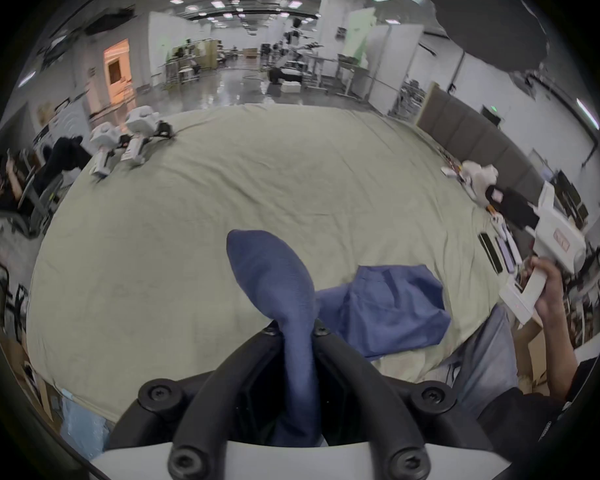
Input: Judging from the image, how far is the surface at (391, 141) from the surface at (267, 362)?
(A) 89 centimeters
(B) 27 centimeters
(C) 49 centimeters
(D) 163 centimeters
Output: A
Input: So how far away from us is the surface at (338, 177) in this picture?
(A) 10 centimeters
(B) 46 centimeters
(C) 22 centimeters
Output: B
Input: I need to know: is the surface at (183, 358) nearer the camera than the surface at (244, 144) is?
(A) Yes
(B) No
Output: A
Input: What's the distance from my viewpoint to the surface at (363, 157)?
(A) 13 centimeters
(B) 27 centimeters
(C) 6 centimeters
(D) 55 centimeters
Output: D
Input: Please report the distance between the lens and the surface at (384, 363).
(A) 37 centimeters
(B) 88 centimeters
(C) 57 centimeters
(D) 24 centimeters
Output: D
